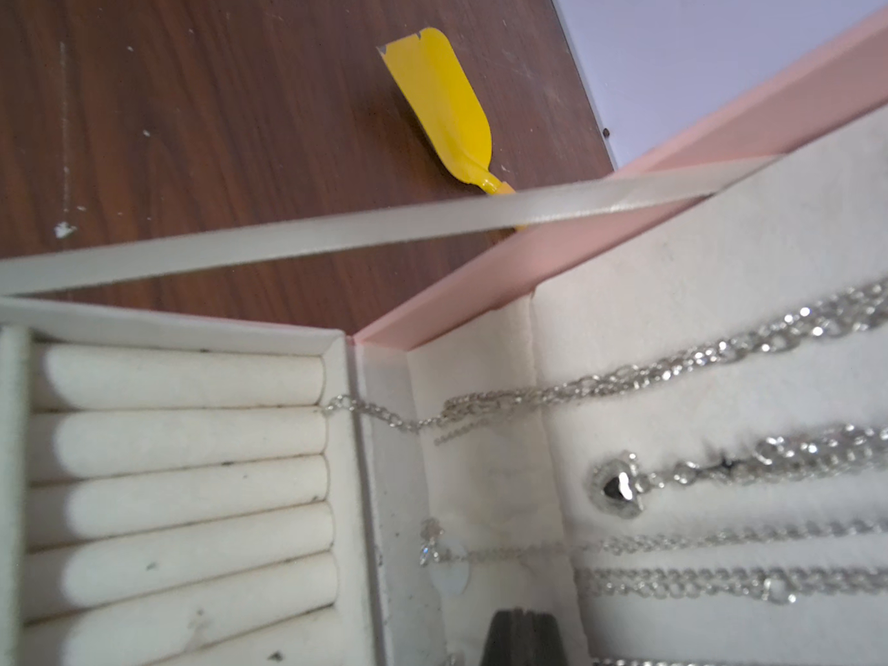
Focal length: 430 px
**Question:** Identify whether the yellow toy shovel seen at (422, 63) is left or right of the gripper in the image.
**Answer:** My answer: left.

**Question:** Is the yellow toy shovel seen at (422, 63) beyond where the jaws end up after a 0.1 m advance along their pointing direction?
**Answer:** yes

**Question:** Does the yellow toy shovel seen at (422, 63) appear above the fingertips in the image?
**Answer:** Yes.

